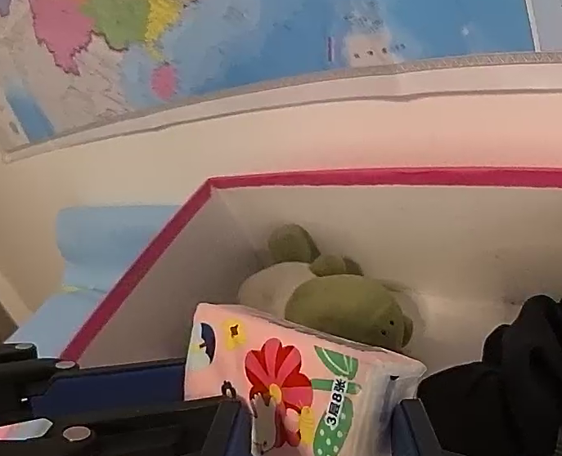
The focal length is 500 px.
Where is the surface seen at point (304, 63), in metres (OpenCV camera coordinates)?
(0.013, -0.100, 0.294)

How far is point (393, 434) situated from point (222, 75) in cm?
28.7

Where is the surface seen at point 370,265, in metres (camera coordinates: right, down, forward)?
(0.055, 0.023, 0.307)

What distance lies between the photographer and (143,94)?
409mm

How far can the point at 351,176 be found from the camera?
27.1 cm

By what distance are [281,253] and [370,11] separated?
157mm

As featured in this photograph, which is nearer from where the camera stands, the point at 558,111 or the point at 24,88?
the point at 558,111

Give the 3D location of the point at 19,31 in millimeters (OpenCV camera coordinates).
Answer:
(-291, -224, 476)

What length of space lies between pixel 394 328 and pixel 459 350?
0.050m

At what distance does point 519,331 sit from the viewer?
167 millimetres

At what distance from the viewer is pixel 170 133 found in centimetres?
42.1

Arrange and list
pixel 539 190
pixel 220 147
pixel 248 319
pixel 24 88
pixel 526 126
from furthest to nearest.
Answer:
pixel 24 88
pixel 220 147
pixel 526 126
pixel 539 190
pixel 248 319

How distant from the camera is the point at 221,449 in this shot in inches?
3.71

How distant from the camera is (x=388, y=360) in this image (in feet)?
0.361

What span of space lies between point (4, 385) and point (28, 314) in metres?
1.488

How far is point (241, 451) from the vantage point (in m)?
0.101

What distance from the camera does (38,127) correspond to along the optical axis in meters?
0.585

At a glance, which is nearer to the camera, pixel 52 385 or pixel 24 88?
pixel 52 385

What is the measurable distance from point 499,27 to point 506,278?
0.435 ft

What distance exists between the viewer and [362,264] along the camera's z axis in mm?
310

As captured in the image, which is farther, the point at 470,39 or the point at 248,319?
the point at 470,39

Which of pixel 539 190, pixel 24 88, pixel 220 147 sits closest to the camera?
pixel 539 190

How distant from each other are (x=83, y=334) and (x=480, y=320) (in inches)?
8.87
